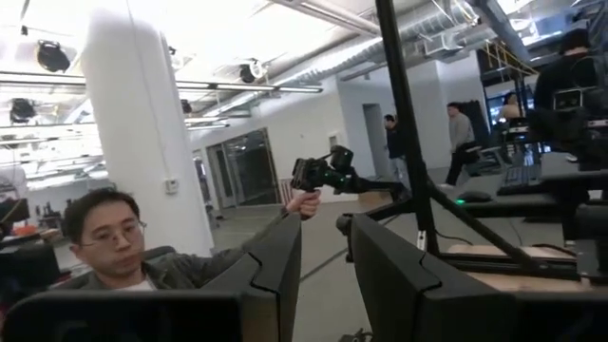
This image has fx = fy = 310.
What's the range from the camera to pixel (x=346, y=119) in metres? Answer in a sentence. I'd estimate 6.00 metres.
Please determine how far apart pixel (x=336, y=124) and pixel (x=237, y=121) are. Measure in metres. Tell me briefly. 2.06 metres or so.
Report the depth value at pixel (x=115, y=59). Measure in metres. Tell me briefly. About 2.53 metres.
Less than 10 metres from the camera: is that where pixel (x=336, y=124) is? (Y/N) Y
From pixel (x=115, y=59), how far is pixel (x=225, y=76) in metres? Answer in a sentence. I get 2.92 metres.
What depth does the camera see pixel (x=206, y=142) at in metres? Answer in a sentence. It's roughly 6.14 metres from the lens.
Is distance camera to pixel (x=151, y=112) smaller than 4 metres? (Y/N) Y
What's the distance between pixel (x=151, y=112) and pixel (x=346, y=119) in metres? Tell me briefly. Best guess: 4.06 metres.
